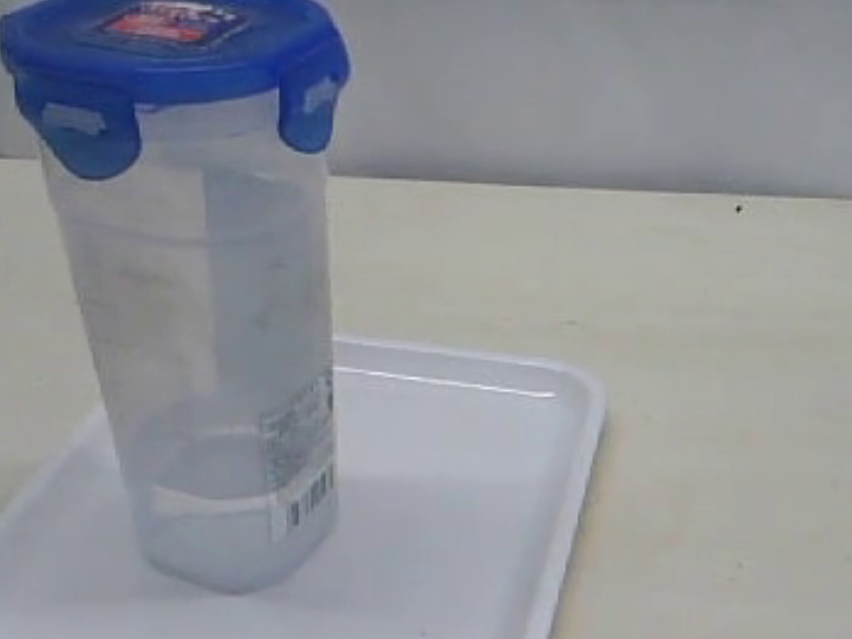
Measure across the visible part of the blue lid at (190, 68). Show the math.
Real size ~ 8.0 cm
Edge pixels: (16, 90), (345, 50)
Apparent size = sqrt((345 - 16)**2 + (90 - 50)**2) = 331 px
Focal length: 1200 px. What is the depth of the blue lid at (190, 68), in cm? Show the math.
Distance from the camera = focal length * real size / apparent size = 1200 * 8.0 / 331 = 29.0 cm
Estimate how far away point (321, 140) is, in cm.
32.3
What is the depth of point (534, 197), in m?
0.69
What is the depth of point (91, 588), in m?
0.41
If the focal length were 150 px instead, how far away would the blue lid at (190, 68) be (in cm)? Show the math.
Distance from the camera = focal length * real size / apparent size = 150 * 8.0 / 331 = 3.6 cm
